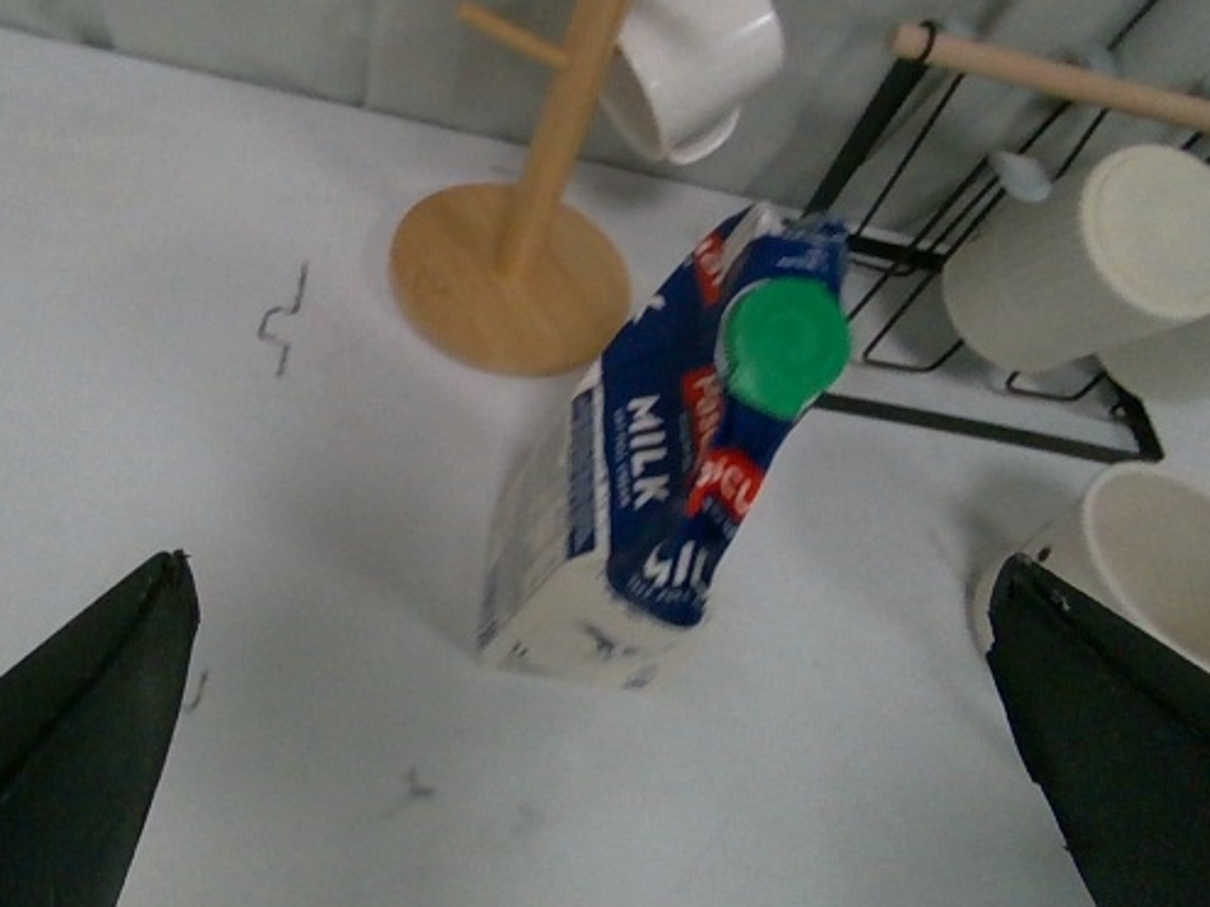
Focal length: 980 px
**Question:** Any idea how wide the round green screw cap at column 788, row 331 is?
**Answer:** ~31 mm

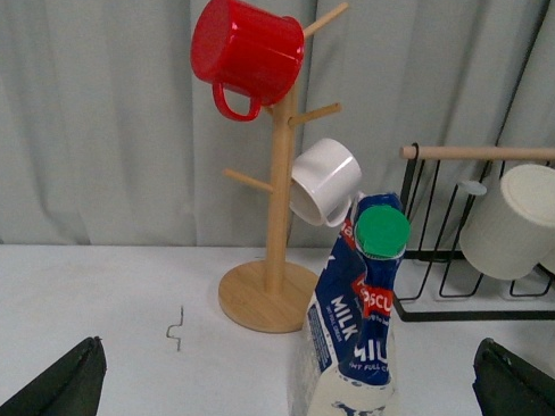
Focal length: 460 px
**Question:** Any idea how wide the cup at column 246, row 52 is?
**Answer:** ~90 mm

